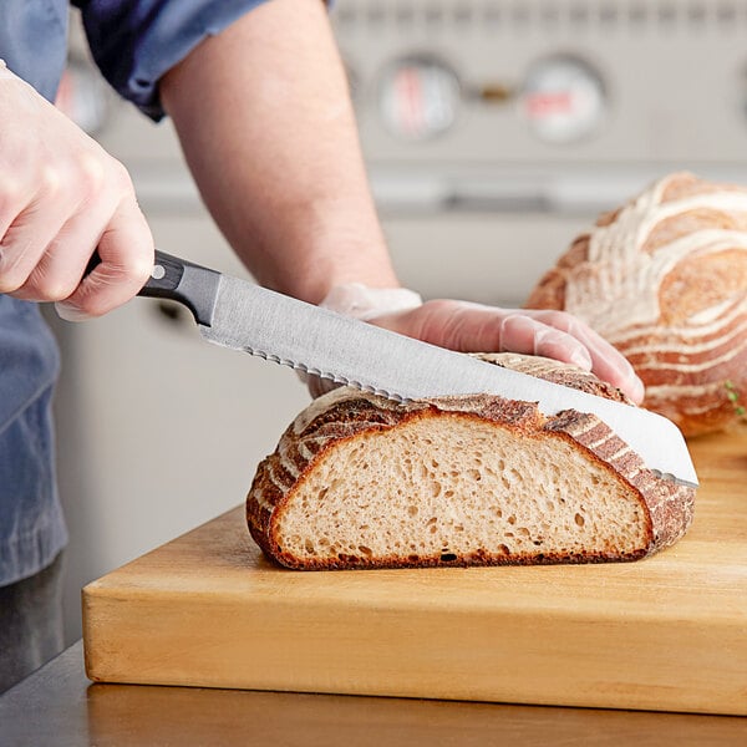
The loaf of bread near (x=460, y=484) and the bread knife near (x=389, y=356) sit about 63 mm from each other.
